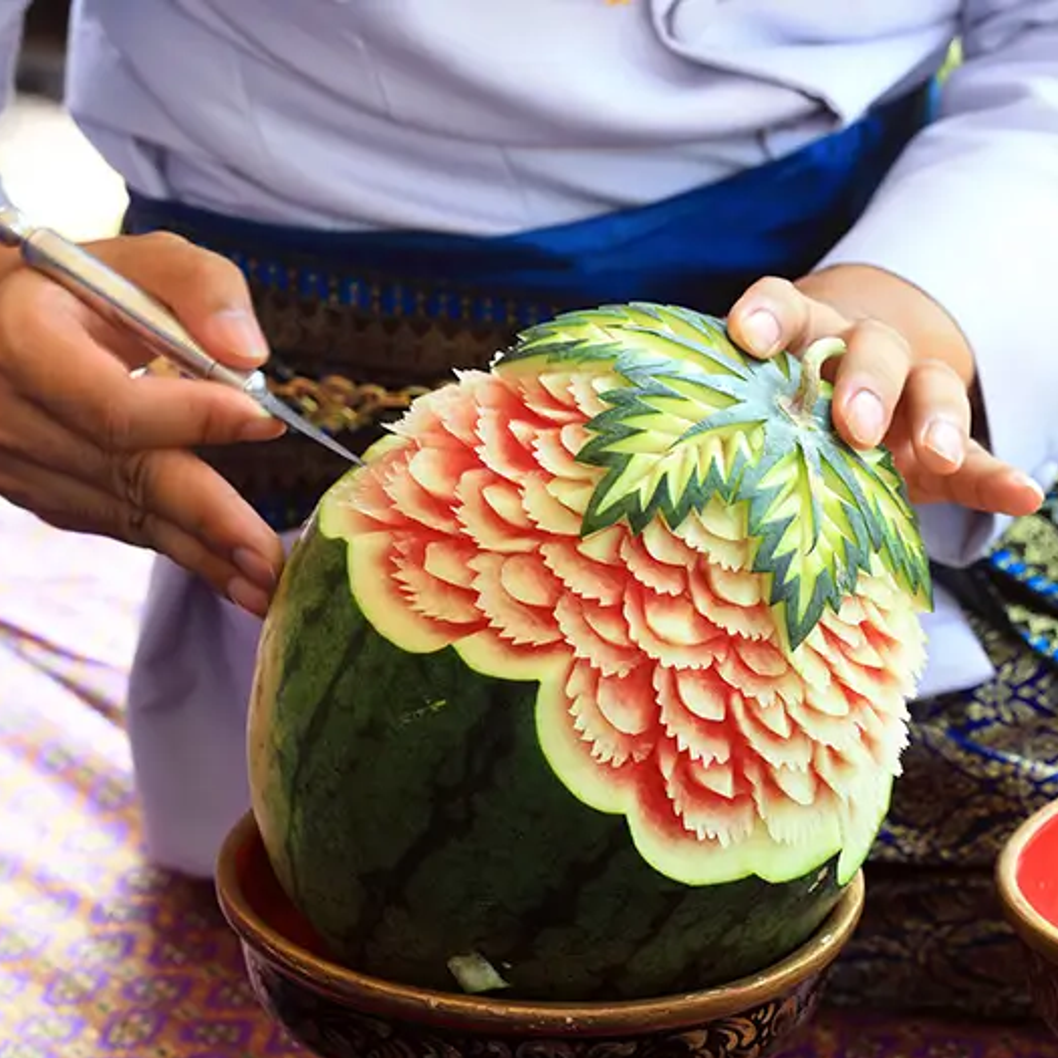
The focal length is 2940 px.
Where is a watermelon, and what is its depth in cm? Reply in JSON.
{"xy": [589, 668], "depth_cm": 91.3}
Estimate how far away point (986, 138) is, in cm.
128.6
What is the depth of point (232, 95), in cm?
131.6
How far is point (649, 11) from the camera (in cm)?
127.4
